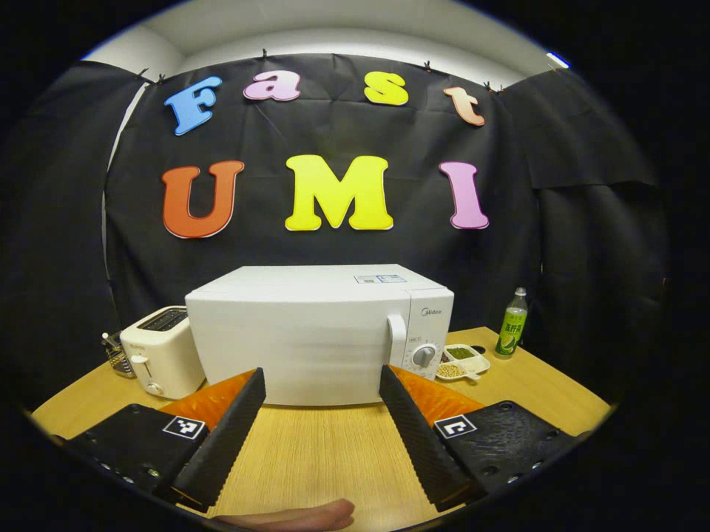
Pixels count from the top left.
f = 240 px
Check which of the white microwave seen at (307, 332) and the green bottle seen at (511, 324) is farther from the camera. -> green bottle
what depth is the white toaster seen at (163, 358) at
In m, please. Just the number. -> 0.260
How far is the handle seen at (396, 338) located from the dial seen at (424, 357)? In m, please. Just the number. -> 0.078
What's the depth of the spot at (449, 343) in this frame? In m, please. Just the number. -> 0.624
Which lies at a shorter distance from the camera: the handle seen at (396, 338) or the spot at (302, 258)? -> handle seen at (396, 338)
closer to camera: the spot at (257, 213) or the dial seen at (424, 357)? -> dial seen at (424, 357)
Please report the distance between the lens and the spot at (435, 261). In m, please. Just the number. -> 0.772
Tell me if the spot at (370, 405) is nearer to the camera than 0.2 meters. Write 1 for yes and 0 for no. -> 0
